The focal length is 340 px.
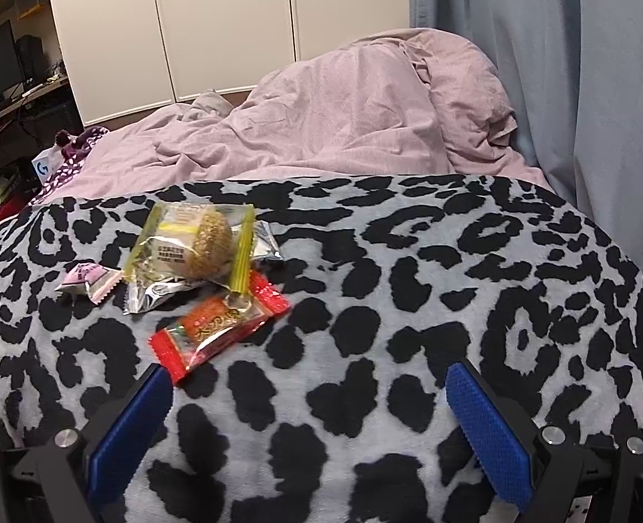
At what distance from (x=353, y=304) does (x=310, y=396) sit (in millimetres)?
54

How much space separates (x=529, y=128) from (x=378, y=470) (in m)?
0.743

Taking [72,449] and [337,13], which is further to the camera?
[337,13]

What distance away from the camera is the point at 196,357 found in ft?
0.473

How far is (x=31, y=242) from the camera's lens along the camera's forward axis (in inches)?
8.49

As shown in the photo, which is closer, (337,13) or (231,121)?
(231,121)

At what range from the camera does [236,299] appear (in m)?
0.164

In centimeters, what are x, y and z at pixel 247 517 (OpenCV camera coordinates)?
(-2.6, 9.3, 9.6)

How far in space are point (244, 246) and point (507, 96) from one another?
74.8 centimetres

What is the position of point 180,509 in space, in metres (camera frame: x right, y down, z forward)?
(-0.053, 0.095, 0.096)

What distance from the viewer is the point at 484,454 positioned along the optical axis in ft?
0.254

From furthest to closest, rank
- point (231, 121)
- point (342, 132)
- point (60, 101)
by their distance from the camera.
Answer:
point (60, 101) > point (231, 121) > point (342, 132)

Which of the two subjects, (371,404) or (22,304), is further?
(22,304)

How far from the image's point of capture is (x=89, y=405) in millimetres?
126

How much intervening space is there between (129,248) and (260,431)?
15.8 cm

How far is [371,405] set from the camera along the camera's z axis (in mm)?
131

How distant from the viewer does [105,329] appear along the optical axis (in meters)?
0.159

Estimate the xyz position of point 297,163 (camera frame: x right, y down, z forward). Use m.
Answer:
(-0.034, -0.143, 0.484)

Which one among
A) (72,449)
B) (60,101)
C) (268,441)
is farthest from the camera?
(60,101)

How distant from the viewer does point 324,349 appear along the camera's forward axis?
0.152m

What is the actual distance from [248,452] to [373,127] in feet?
1.896

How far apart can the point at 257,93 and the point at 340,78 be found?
0.285 metres

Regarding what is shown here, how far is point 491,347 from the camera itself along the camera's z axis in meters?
0.145
